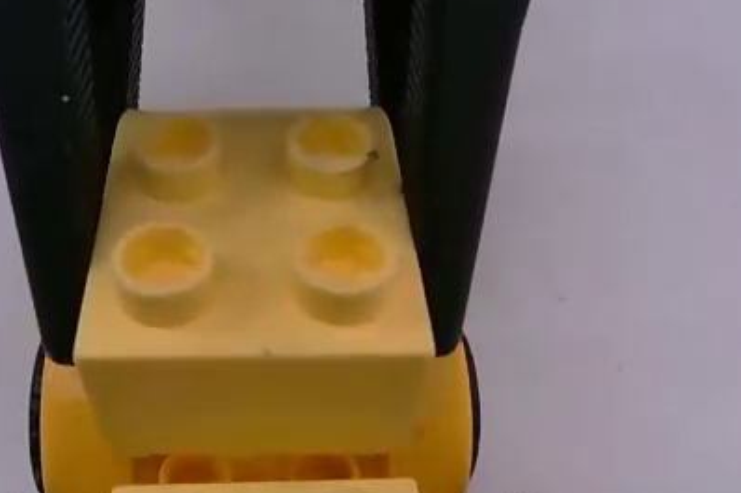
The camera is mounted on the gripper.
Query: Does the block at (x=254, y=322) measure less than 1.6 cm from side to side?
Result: nope
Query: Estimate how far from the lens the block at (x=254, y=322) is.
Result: 7.0 cm
